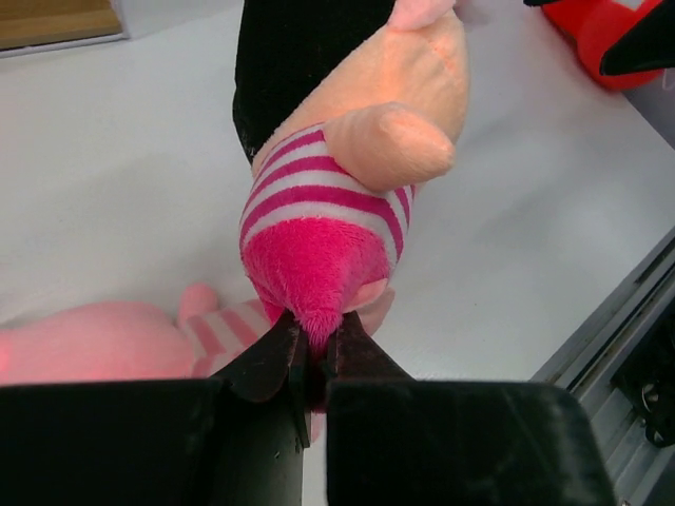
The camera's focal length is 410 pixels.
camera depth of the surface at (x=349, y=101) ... 13 cm
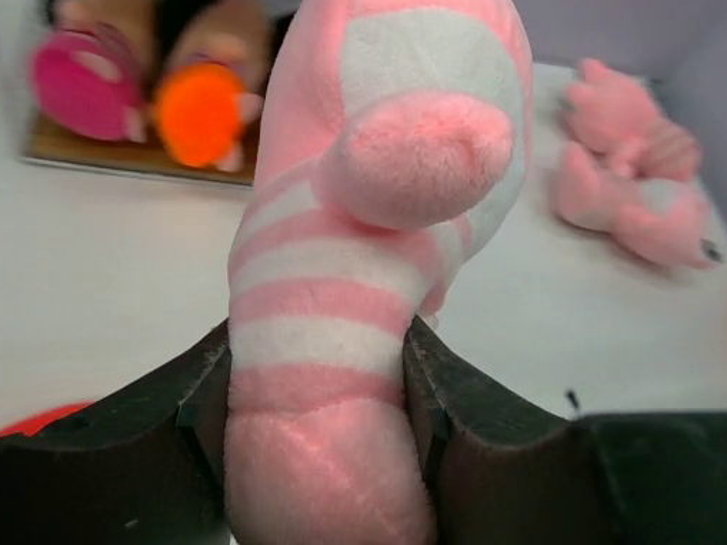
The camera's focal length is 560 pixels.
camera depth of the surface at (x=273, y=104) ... 15 cm
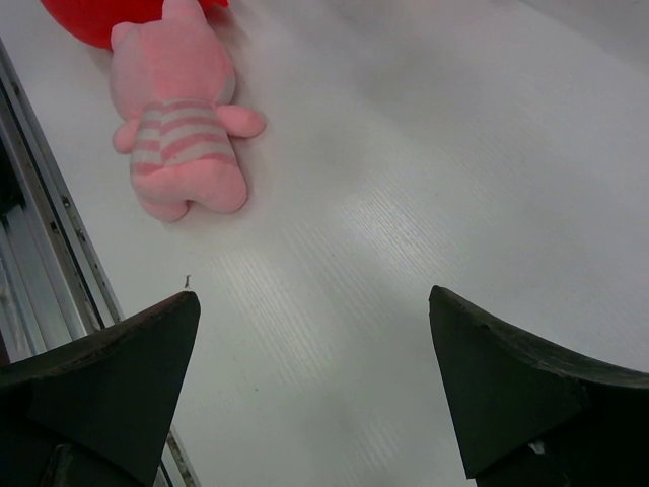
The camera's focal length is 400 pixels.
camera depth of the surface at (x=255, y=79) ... 39 cm
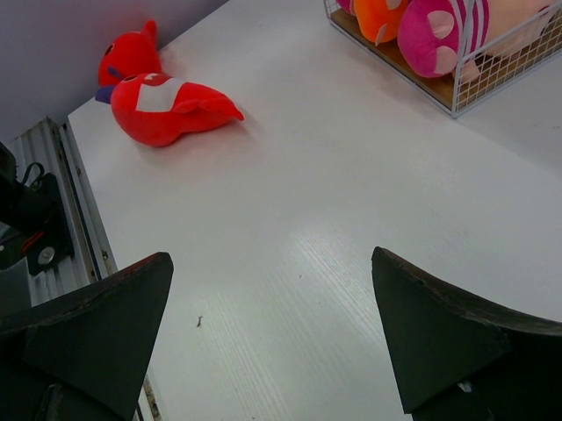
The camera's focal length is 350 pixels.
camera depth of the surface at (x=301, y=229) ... 40 cm
